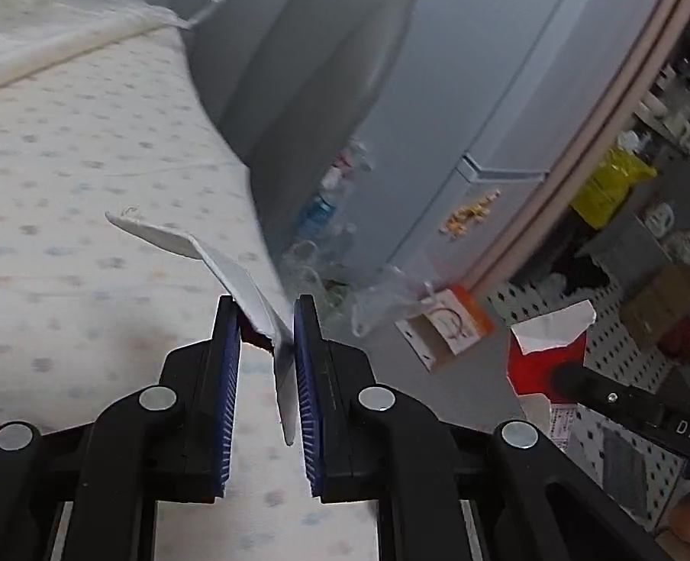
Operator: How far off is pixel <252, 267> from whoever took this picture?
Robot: 0.292 m.
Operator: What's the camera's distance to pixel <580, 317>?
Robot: 0.226 m.
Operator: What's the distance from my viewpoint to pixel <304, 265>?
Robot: 1.066 m.
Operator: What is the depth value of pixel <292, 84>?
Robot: 0.657 m.
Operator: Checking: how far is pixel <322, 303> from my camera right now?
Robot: 1.107 m.
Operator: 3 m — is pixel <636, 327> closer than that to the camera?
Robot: Yes.
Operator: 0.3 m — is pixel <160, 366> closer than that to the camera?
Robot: Yes.
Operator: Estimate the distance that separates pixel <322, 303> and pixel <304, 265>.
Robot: 0.104 m.
